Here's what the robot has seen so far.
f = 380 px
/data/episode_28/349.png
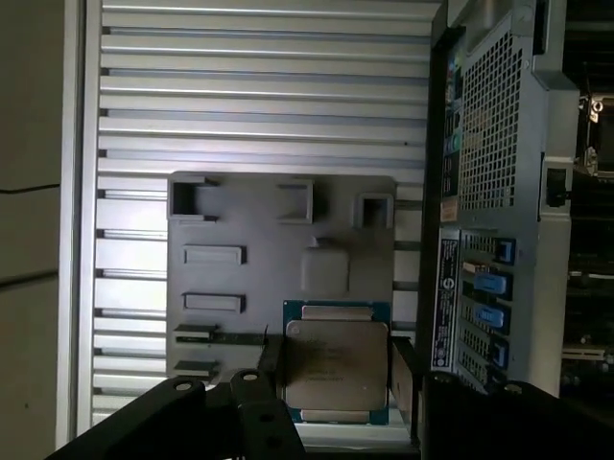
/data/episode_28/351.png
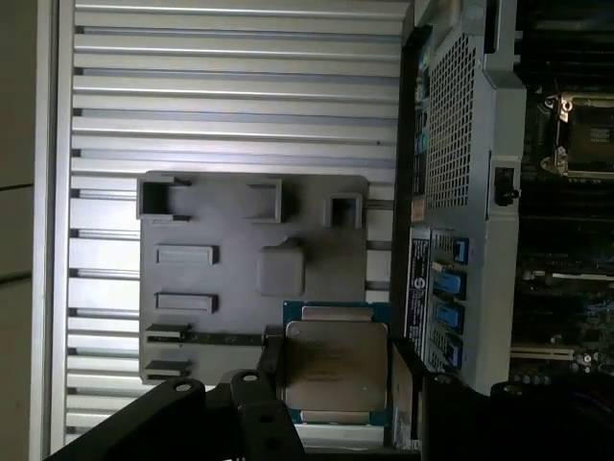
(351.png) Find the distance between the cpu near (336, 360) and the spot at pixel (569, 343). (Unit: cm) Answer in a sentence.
They're about 30 cm apart.
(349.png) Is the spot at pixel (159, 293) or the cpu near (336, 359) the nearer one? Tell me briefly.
The cpu near (336, 359), by the look of it.
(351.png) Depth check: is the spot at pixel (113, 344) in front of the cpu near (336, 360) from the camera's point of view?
no
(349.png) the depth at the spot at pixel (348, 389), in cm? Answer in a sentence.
The camera is 16 cm from the spot at pixel (348, 389).
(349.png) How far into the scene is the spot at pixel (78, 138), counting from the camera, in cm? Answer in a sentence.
It's 37 cm away.
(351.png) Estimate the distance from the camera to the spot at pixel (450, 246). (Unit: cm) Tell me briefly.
25 cm or so.
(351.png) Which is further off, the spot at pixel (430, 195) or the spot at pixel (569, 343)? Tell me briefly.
the spot at pixel (569, 343)
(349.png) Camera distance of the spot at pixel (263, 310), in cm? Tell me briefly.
Depth: 37 cm.
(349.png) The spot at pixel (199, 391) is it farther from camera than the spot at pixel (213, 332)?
no
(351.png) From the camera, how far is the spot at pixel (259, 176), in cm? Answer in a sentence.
It's about 37 cm away.
